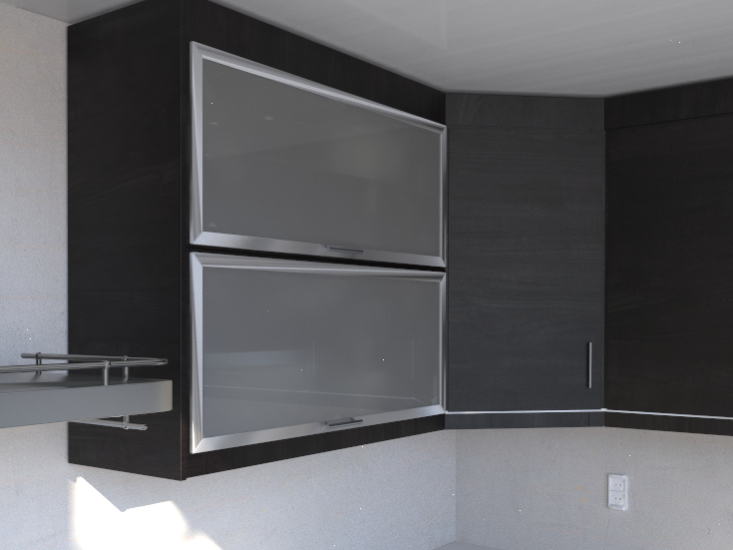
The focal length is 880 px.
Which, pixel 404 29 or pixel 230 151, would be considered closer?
pixel 230 151

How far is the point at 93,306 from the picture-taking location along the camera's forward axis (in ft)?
5.86

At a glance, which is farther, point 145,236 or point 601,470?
point 601,470

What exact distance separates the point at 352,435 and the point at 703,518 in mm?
1205

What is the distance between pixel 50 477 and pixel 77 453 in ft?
0.24

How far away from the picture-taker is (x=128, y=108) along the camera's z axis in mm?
1739

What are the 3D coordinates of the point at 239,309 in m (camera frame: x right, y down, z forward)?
(-0.25, 0.07, 1.75)

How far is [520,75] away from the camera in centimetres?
227

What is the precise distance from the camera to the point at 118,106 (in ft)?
5.76

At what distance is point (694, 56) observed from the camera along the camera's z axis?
2115 mm

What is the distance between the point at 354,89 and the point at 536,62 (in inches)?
17.8

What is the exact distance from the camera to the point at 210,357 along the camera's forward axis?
66.2 inches

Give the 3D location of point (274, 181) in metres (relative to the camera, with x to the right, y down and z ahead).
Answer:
(-0.19, -0.19, 1.84)

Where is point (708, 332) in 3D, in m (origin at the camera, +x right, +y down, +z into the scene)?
(0.88, 0.15, 2.27)

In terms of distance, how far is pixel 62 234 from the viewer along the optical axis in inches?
72.6

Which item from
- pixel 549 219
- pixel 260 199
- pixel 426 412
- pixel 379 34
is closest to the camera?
pixel 260 199

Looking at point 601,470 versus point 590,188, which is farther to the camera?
point 601,470

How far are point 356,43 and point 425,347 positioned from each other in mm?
779

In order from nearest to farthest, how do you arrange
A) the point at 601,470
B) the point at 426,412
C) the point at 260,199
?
1. the point at 260,199
2. the point at 426,412
3. the point at 601,470

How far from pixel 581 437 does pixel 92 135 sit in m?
1.79

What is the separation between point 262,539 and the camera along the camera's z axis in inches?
90.1

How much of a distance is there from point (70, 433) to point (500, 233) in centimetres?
122

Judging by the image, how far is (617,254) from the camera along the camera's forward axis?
95.5 inches
